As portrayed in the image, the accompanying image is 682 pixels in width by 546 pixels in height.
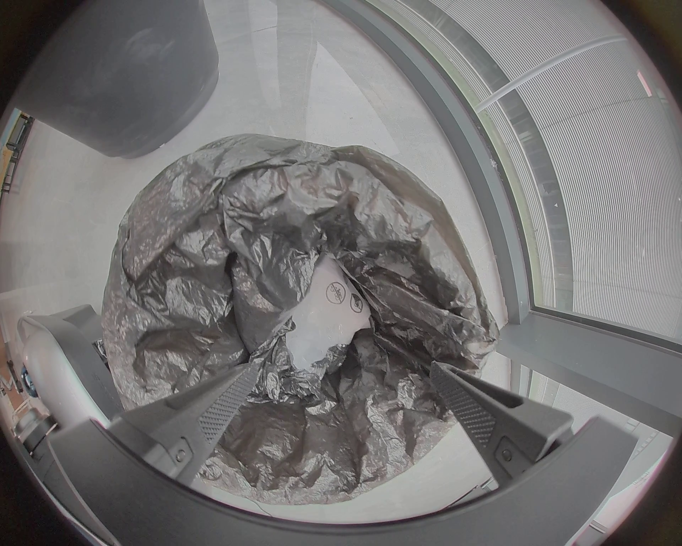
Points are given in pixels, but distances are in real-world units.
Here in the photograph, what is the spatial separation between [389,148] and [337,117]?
114 mm

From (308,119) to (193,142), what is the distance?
21.6cm

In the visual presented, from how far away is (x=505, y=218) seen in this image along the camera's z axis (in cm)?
33.1

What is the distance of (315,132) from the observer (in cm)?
27.4

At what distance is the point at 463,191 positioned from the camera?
1.132 feet

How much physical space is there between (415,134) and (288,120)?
0.253 m

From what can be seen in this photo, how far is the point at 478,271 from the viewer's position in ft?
1.227

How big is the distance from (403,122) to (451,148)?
129 mm

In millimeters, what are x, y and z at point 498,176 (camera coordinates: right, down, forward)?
(371, -231, 317)

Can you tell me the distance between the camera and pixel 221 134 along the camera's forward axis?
241mm

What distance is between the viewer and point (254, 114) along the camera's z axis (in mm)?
249

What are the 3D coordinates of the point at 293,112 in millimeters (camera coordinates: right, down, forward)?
(-85, -293, 262)

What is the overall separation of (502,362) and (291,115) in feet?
2.770

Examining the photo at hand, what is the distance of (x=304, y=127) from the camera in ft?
0.885

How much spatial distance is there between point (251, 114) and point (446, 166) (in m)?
0.403

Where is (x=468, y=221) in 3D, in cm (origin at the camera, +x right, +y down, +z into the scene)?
(28.6, -11.8, 35.4)

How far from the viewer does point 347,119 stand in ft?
0.925

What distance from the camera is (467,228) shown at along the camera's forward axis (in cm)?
35.5
